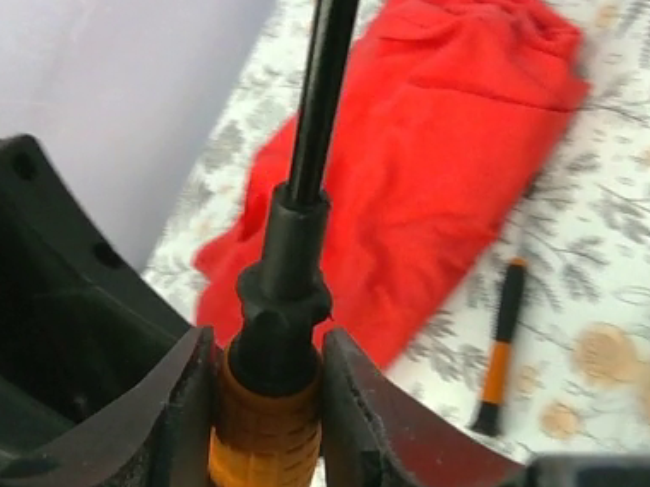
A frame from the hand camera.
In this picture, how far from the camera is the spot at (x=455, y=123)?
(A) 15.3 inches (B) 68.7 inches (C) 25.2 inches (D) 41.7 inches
(A) 15.3 inches
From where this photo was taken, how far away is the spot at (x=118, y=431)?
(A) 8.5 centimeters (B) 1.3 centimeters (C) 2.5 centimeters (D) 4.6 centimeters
(A) 8.5 centimeters
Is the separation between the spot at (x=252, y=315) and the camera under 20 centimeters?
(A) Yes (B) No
(A) Yes
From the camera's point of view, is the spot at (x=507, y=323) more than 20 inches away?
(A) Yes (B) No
(B) No
